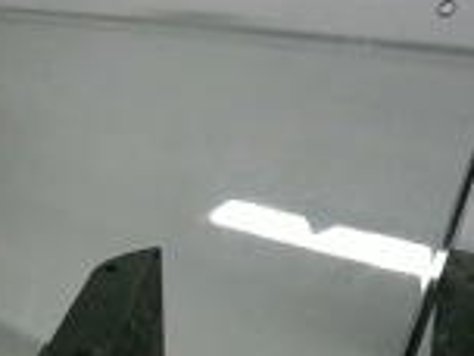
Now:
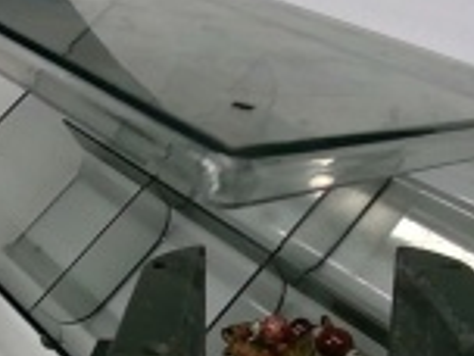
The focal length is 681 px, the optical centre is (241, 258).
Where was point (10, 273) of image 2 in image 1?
out of view
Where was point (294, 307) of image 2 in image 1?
out of view
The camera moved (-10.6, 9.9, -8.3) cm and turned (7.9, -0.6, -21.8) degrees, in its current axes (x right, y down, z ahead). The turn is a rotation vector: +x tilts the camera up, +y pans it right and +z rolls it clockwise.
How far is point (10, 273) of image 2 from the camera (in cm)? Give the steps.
Same point in image 1: out of view, so can't triangulate
Depth by eye ≈ 26.8 cm
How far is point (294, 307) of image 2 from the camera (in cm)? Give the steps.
Same point in image 1: out of view, so can't triangulate
Depth by eye ≈ 21.4 cm
